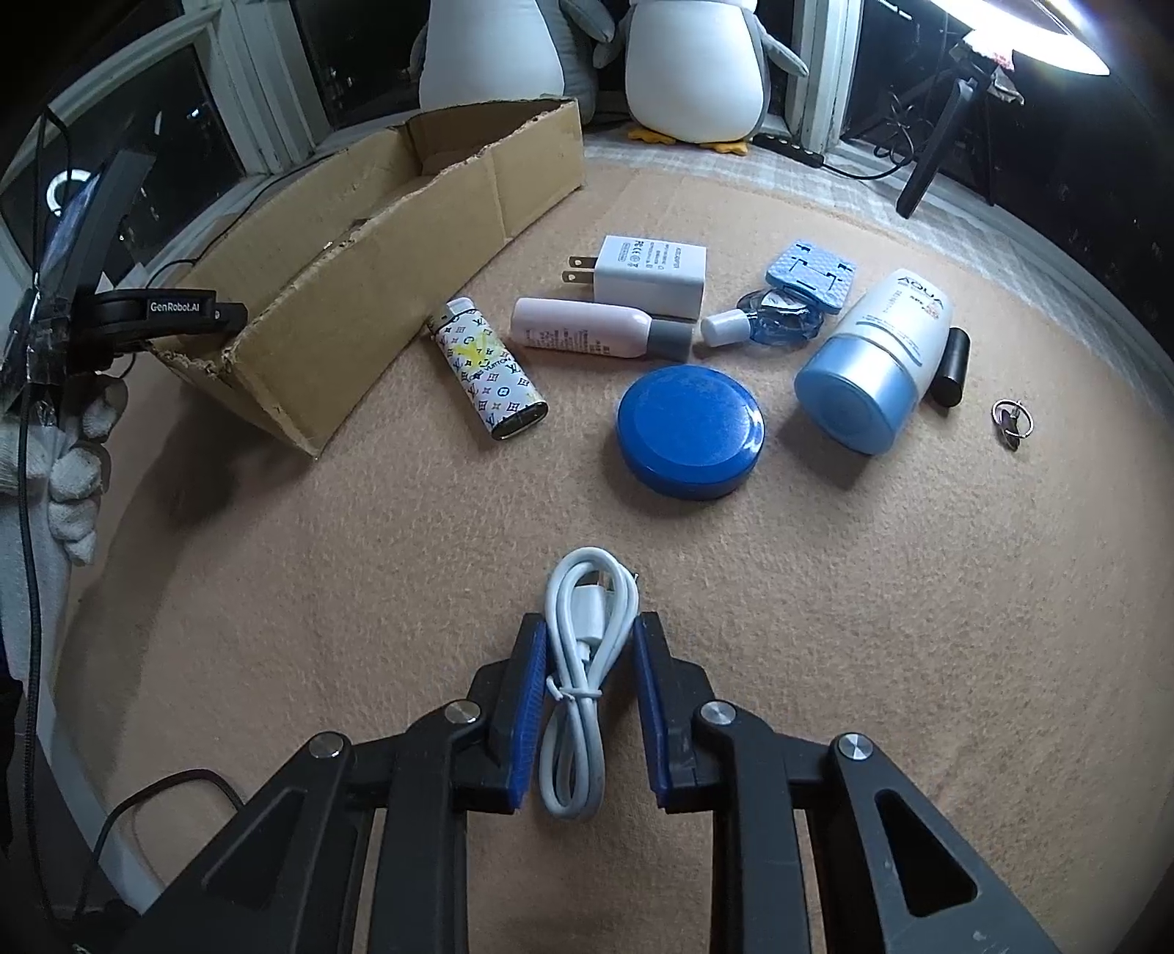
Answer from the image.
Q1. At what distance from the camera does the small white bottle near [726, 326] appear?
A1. Roughly 16.4 cm.

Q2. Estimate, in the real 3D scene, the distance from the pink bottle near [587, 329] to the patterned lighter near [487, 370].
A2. Roughly 4.1 cm.

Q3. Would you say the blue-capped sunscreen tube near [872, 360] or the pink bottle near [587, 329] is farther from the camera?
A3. The pink bottle.

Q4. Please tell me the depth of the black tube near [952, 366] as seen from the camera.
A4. Roughly 15.0 cm.

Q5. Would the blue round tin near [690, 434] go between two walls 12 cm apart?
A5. Yes.

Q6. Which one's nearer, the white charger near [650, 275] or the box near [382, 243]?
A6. The box.

